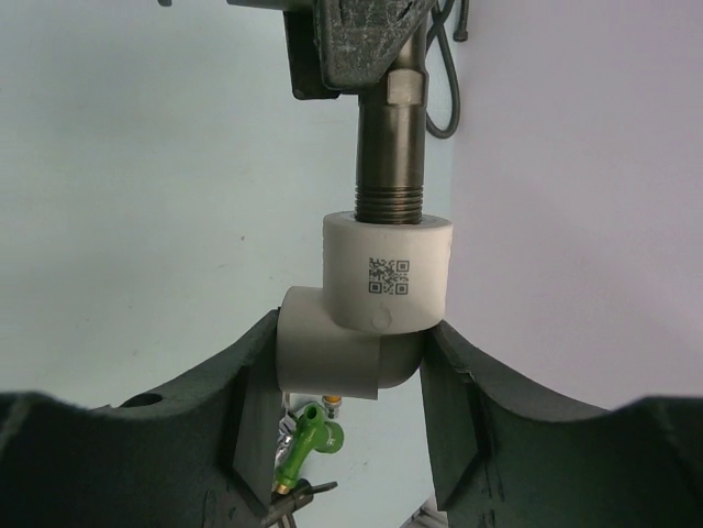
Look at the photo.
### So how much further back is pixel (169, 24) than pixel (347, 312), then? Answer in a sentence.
Behind pixel (347, 312), at a greater camera distance, sits pixel (169, 24), by 0.237 m.

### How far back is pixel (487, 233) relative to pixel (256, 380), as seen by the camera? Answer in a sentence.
The depth of pixel (487, 233) exceeds that of pixel (256, 380) by 0.637 m.

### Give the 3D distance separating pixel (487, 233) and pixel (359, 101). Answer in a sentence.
Between pixel (487, 233) and pixel (359, 101), the distance is 0.655 m.

